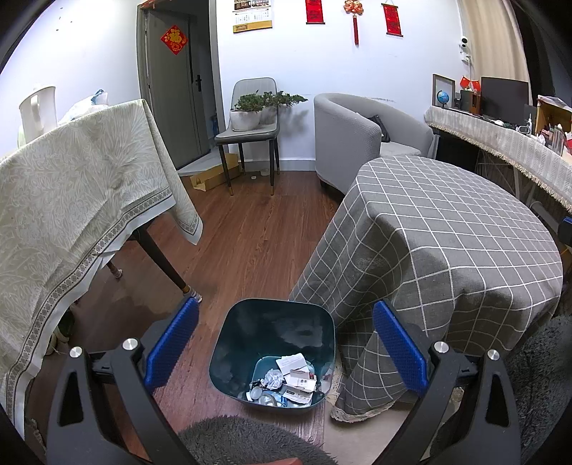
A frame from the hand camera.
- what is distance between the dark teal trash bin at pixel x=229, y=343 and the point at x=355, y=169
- 0.985 meters
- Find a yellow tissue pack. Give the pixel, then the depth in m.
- no yellow tissue pack in this image
